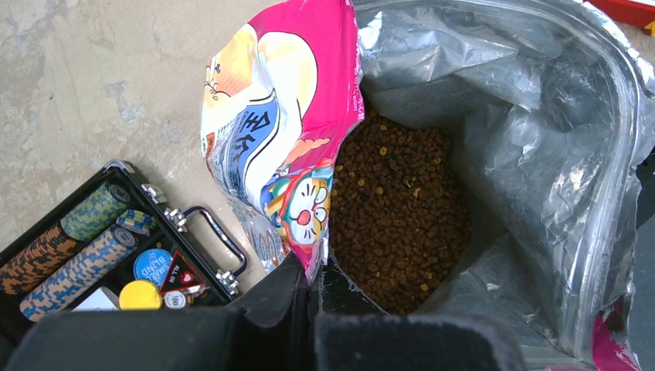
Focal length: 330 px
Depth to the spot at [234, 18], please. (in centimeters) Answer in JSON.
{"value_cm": 42.2}
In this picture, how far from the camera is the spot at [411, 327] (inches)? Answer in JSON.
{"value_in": 1.3}
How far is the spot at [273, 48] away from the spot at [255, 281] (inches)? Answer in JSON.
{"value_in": 13.3}
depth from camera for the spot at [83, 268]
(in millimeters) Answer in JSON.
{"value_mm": 372}
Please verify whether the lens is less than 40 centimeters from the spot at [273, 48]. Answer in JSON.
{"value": true}
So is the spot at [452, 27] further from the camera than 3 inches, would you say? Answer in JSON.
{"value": true}
